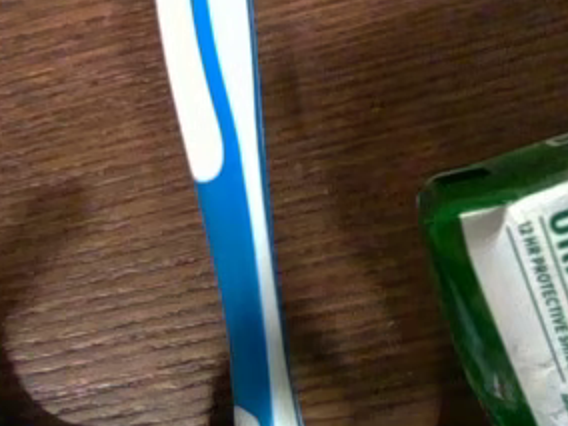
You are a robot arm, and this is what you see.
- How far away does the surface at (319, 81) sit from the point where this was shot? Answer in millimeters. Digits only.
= 92
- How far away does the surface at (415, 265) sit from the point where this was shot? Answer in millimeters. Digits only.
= 93
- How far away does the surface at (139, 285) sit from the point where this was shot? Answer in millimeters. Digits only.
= 100
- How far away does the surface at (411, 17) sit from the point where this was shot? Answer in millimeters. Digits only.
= 90
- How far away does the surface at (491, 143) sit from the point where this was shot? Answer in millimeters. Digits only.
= 90
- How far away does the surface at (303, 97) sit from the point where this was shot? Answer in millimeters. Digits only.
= 93
